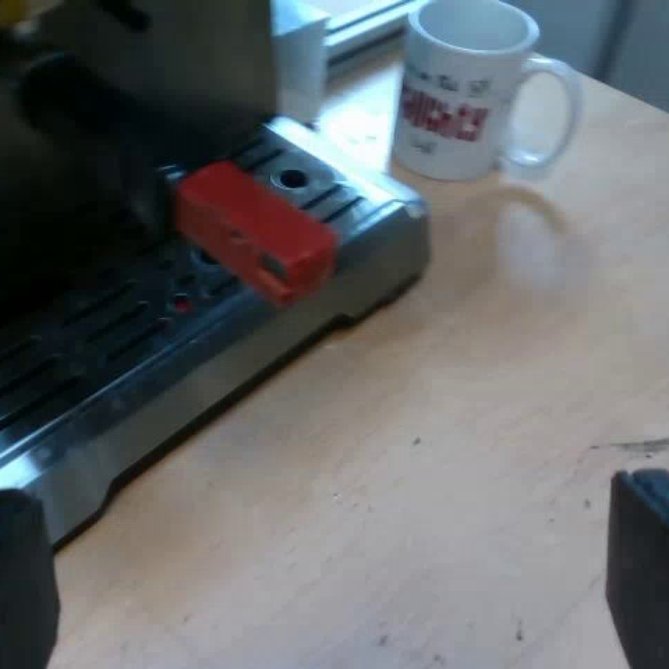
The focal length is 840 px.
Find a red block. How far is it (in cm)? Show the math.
Pixel: (257, 230)
Edge pixels: (180, 181), (322, 279)
Size in the image = sqrt((322 - 180)^2 + (279 - 181)^2) = 173 px
Real size: about 4.8 cm
Distance from the camera = focal length * real size / size in the image = 840 * 4.8 / 173 = 23.3 cm
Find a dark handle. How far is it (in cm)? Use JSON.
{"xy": [82, 98], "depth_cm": 25.4}
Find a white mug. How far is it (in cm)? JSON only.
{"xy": [466, 91], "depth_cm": 53.0}
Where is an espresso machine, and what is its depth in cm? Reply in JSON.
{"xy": [20, 154], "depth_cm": 40.3}
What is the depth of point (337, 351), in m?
0.46
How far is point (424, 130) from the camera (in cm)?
56.1
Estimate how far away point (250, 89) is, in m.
0.50
